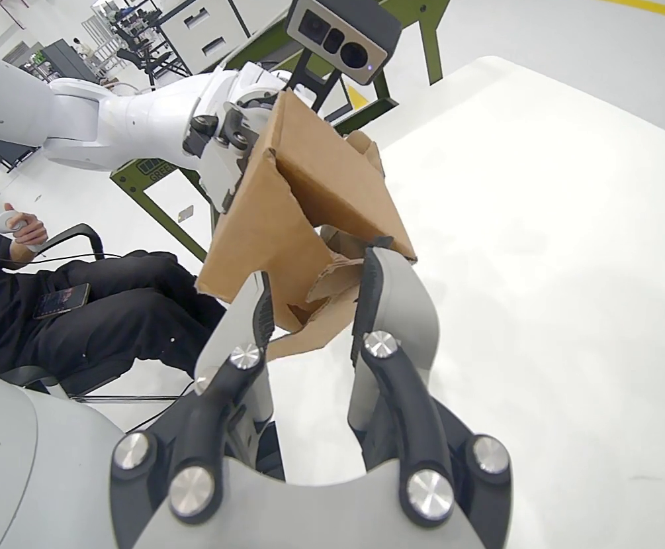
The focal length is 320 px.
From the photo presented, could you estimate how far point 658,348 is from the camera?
0.271 meters

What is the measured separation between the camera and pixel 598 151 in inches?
15.58

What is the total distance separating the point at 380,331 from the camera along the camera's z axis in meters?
0.090

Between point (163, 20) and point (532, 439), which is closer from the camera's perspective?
point (532, 439)

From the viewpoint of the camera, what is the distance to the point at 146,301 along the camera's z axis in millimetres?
731

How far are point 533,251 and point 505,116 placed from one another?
26.1cm

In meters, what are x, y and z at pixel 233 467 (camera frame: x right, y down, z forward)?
(-0.021, 0.040, 0.064)

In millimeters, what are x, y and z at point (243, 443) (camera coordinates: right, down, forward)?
(-23, 43, 79)

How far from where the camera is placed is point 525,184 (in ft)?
1.371

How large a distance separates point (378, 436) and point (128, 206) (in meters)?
2.718

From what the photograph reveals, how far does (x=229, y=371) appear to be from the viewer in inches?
3.13

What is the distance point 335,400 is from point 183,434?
1.079 feet

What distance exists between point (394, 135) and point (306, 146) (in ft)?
1.712

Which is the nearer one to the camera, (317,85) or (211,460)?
(211,460)

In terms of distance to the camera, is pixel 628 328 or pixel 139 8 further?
pixel 139 8

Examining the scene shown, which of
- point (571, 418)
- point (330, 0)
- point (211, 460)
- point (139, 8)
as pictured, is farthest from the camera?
point (139, 8)

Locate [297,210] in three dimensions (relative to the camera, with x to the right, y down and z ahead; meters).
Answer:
(-0.016, -0.026, 0.129)

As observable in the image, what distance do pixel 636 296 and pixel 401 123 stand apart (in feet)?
1.529

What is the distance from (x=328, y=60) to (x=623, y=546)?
1.325 ft

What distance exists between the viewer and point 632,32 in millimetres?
1419

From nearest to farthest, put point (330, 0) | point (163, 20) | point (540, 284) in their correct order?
point (330, 0), point (540, 284), point (163, 20)

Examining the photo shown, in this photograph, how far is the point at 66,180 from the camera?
3.153 metres

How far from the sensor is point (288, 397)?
401 mm
